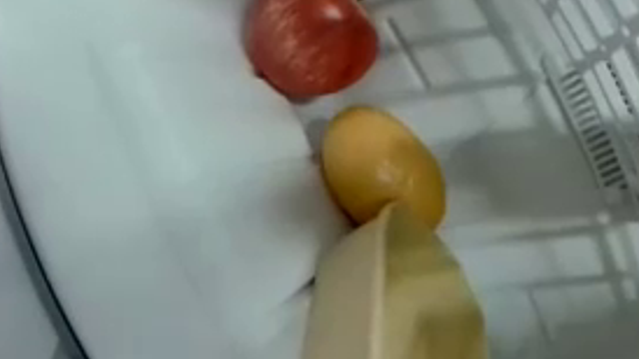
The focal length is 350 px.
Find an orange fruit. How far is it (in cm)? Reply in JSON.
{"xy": [385, 166], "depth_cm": 19.9}
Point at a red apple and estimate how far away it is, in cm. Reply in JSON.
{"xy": [309, 26], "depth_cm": 17.9}
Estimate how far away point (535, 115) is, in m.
0.202
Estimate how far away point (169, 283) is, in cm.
11.7
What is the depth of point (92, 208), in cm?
10.3
